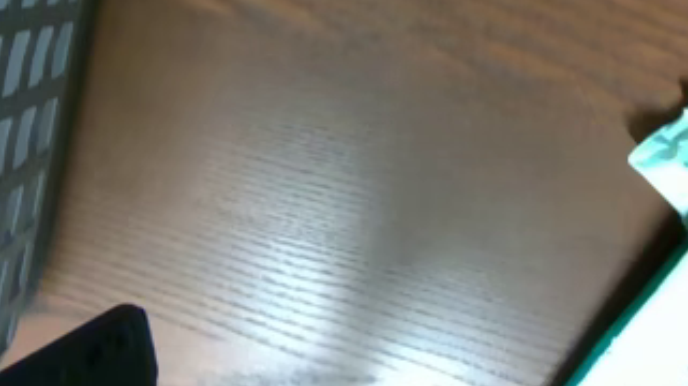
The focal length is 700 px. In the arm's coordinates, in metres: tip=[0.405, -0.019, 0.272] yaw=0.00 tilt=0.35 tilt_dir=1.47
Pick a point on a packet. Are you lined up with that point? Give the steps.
Packet: at (682, 155)
Spot straight below the gripper: (420, 104)
Gap right in the image ≈ 0.135 m
Gap up in the image ≈ -0.023 m
Image right, in the arm's axes = (cos(yaw), sin(yaw)) = (cos(0.00), sin(0.00)) = (1.000, 0.000)
Image up, in the arm's axes = (-sin(yaw), cos(yaw)) = (0.000, 1.000)
Move = gap right · image right + gap up · image up = 0.135 · (1.000, 0.000) + (-0.023) · (0.000, 1.000) = (0.135, -0.023) m
New position = tip + move = (0.405, -0.019) + (0.135, -0.023) = (0.540, -0.042) m
Length of the move = √(0.135² + (-0.023)²) = 0.137 m
Lined up (within 0.02 m)? 0.137 ≥ 0.02, so no
